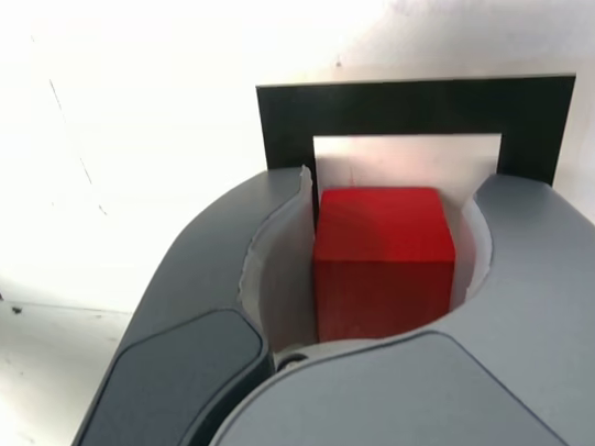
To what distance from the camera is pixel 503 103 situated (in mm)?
128

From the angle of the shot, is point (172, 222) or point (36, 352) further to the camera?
point (36, 352)

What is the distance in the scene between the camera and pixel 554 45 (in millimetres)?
117

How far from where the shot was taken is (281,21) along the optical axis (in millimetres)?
129

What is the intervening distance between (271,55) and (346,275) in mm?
73

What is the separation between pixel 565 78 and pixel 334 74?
68 mm

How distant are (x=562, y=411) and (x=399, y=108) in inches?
4.01

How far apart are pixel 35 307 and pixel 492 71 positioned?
24.2cm

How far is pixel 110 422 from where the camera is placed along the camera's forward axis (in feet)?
0.211

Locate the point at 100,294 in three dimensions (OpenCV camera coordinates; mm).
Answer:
(-97, 36, 215)

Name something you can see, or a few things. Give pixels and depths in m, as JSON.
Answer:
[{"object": "red cube", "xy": [384, 266], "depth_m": 0.122}, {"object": "square", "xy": [411, 108], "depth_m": 0.135}]

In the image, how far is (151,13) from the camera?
0.137 m

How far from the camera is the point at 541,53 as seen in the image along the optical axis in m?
0.118

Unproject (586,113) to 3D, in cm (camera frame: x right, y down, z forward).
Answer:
(8.7, -3.3, 12.4)

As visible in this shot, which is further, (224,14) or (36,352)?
(36,352)

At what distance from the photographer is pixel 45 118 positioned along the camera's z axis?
167mm

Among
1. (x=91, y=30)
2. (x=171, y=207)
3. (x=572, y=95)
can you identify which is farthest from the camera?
(x=171, y=207)

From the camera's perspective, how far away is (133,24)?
14.0cm
